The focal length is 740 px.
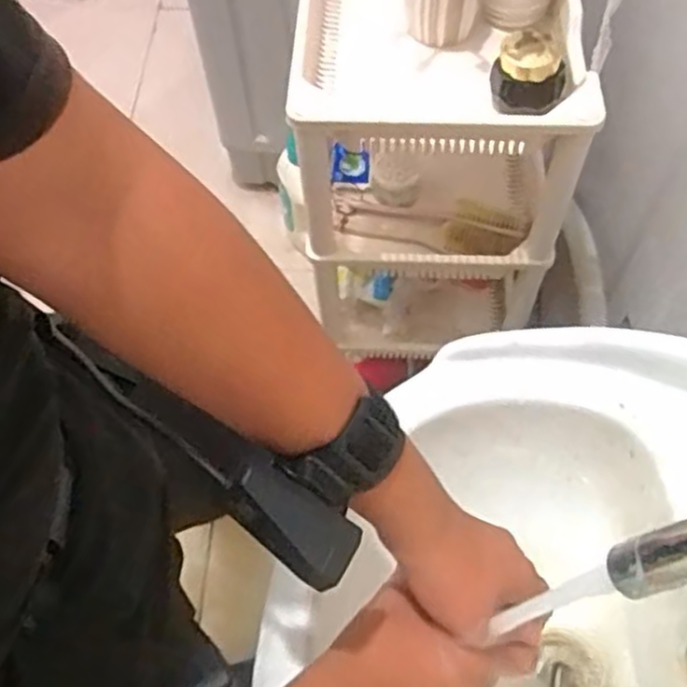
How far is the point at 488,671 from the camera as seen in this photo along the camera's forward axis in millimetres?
452

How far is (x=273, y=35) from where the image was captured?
3.740 ft

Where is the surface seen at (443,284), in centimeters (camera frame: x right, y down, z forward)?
(15.0, -9.5, 109.2)

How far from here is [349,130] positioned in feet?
2.153

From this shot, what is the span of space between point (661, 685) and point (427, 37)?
635 millimetres

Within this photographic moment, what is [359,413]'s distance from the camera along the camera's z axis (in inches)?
15.08

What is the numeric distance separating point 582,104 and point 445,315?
0.464 metres

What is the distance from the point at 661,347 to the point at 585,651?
9.78 inches

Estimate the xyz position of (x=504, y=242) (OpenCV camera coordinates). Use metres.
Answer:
(0.197, -0.129, 0.891)

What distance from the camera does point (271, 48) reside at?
45.53 inches

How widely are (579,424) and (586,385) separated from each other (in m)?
0.030

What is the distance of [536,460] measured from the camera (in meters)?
0.607

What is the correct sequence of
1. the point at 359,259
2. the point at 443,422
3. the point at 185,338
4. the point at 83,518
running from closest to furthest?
the point at 185,338
the point at 83,518
the point at 443,422
the point at 359,259

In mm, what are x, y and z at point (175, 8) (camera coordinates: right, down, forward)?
(-427, -867, 1830)

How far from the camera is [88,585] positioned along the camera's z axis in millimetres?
388

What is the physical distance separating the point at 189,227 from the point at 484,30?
1.981 feet

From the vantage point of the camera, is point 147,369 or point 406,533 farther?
point 406,533

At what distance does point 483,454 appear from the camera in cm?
61.3

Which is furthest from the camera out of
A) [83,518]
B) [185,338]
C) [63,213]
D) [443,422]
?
[443,422]

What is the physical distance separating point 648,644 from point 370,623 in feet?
0.890

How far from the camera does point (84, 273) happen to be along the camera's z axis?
305 millimetres

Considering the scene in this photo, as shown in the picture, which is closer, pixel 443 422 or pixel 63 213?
pixel 63 213

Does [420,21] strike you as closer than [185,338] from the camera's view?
No
